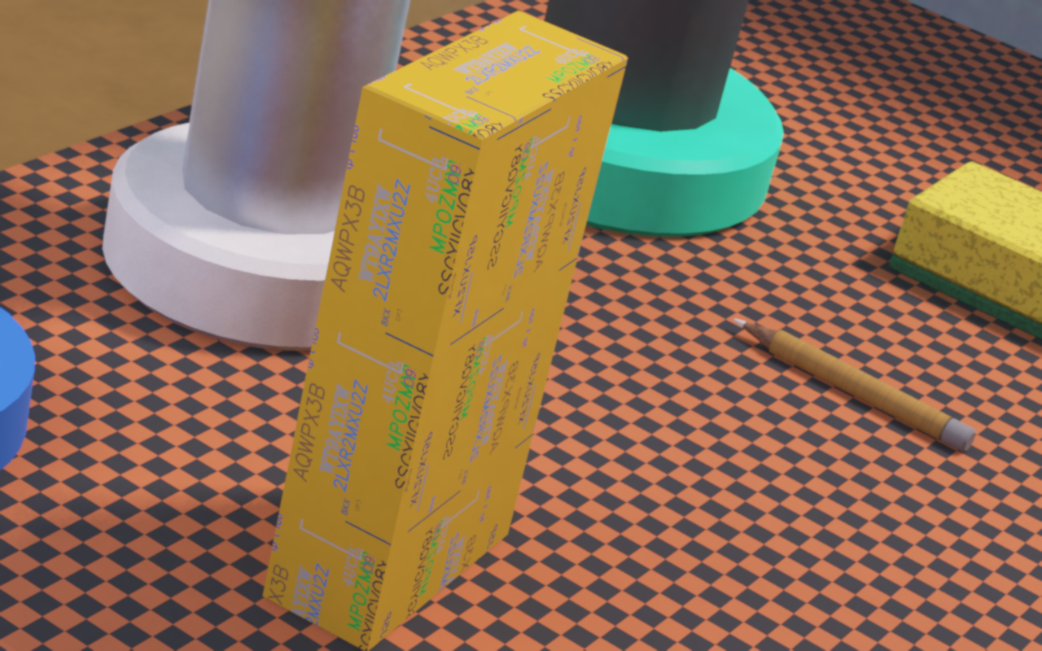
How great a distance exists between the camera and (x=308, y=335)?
2.820 ft

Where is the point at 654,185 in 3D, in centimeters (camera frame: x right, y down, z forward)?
(5.3, -5.5, 98.6)

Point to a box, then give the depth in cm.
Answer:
(439,320), 67.1 cm

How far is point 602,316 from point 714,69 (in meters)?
0.132

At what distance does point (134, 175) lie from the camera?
34.58 inches

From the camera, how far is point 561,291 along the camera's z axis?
2.441ft

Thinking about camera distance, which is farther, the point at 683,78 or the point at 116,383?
the point at 683,78

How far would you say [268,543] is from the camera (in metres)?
0.763

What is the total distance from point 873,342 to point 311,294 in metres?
0.238

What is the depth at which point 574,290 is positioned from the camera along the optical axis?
0.948 meters

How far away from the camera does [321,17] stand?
82.4 centimetres

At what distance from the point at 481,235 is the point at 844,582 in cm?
21.3

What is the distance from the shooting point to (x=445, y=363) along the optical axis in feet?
2.251

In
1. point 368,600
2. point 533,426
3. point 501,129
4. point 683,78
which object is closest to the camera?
point 501,129

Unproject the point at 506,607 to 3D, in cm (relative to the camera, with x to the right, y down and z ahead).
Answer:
(-0.4, 8.7, 76.1)

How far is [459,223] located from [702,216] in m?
0.357

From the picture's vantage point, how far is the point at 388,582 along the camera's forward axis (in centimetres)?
71.7

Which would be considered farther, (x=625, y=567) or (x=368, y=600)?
(x=625, y=567)
